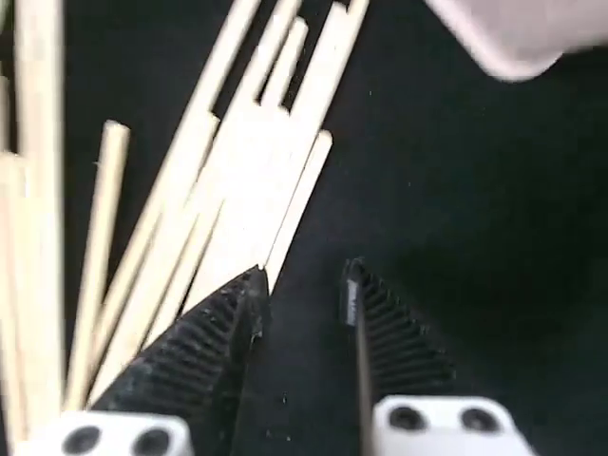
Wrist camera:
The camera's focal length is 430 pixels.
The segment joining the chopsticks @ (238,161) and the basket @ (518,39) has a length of 11cm.
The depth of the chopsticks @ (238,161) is 16cm.
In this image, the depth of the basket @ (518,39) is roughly 15cm.
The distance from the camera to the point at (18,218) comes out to 16cm.
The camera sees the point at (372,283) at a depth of 12cm.
